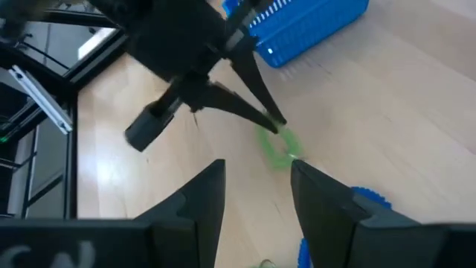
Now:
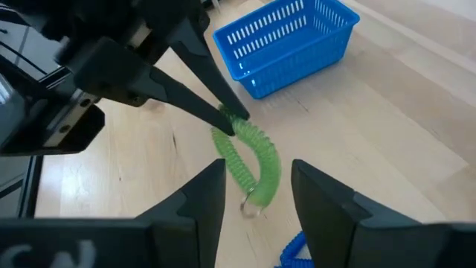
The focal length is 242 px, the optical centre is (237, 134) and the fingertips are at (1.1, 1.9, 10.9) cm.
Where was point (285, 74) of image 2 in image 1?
[302, 38]
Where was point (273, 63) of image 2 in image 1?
[287, 27]
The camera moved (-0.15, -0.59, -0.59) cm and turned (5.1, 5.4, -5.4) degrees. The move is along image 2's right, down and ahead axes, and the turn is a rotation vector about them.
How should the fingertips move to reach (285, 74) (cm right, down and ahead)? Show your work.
Match in image 1: (302, 38)
Lens distortion: small
Without the rotation = (302, 38) rotated by (-5.1, -5.4, 5.4) degrees = (284, 69)
Shift in y = 69 - 74 = -5 px, too small to triangulate
Depth by eye ≈ 30.0 cm
Right of the camera = (x - centre x) · depth / focal length = (285 - 237) · 30.0 / 242 = 6.0 cm
Down from the camera = (y - centre y) · depth / focal length = (74 - 134) · 30.0 / 242 = -7.4 cm
Offset = (right, down, depth) - fingertips = (6.0, -7.4, 30.0) - (1.1, 1.9, 10.9) = (4.9, -9.3, 19.1) cm
Between the fingers? no
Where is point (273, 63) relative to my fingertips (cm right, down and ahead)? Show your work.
Match in image 1: (287, 27)
Lens distortion: small
Without the rotation = (287, 27) rotated by (-5.1, -5.4, 5.4) degrees = (271, 57)
Shift in y = 57 - 63 = -6 px, too small to triangulate
Depth by eye ≈ 27.6 cm
Right of the camera = (x - centre x) · depth / focal length = (273 - 237) · 27.6 / 242 = 4.1 cm
Down from the camera = (y - centre y) · depth / focal length = (63 - 134) · 27.6 / 242 = -8.1 cm
Offset = (right, down, depth) - fingertips = (4.1, -8.1, 27.6) - (1.1, 1.9, 10.9) = (3.0, -10.0, 16.7) cm
Between the fingers? no
